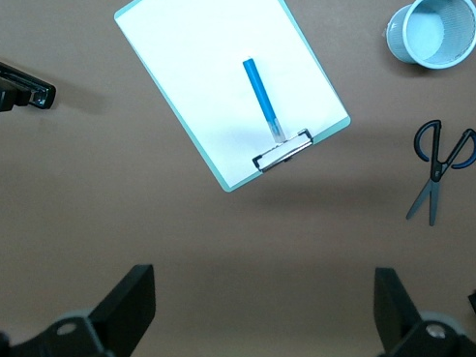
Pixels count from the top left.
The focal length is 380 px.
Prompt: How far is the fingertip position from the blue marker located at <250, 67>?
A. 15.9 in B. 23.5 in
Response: A

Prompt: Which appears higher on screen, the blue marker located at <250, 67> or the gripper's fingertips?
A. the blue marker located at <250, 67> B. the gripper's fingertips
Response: A

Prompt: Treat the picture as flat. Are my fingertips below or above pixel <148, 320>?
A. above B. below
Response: A

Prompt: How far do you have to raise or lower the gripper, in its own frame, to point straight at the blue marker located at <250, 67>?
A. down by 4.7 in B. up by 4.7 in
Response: B

